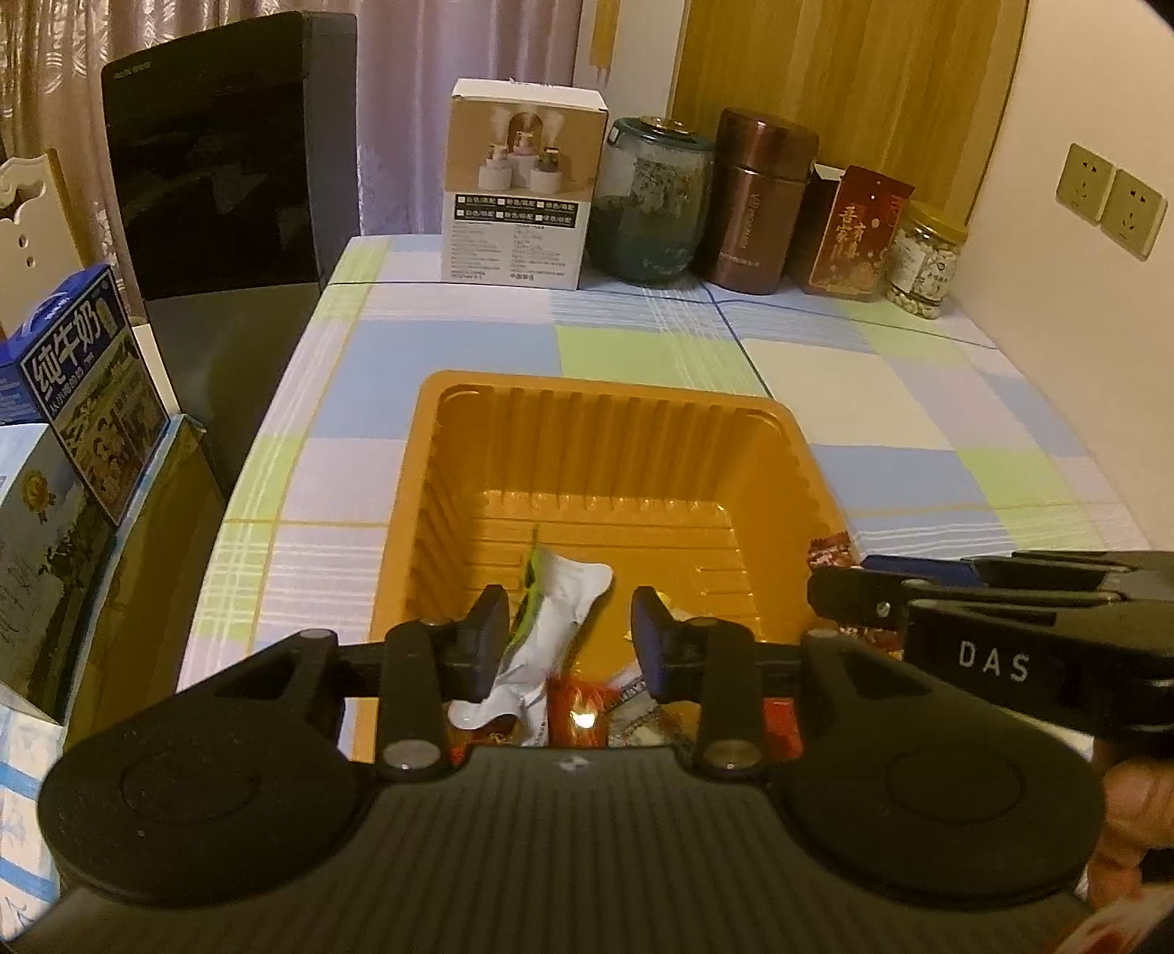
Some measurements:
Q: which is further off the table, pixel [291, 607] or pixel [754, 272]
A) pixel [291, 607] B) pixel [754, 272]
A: B)
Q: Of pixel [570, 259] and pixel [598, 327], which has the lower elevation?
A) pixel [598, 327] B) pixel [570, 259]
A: A)
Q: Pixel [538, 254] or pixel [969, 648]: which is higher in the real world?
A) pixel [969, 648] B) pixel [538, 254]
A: A)
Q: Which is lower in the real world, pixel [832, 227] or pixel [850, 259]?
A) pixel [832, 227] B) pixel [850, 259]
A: B)
